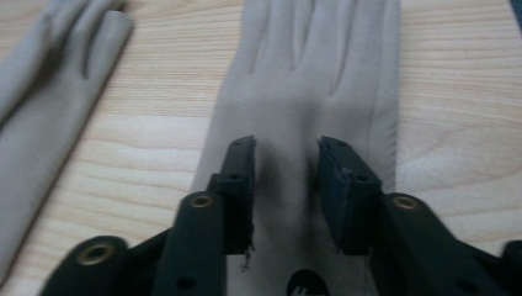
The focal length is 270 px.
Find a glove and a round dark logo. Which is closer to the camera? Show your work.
Glove: at (57, 67), depth: about 15.4 cm
Round dark logo: at (307, 284), depth: about 8.1 cm
Compare the depths: 8.1 < 15.4
Closer to the camera: round dark logo
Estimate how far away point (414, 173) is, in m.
0.111
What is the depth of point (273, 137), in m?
0.105
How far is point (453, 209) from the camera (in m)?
0.103
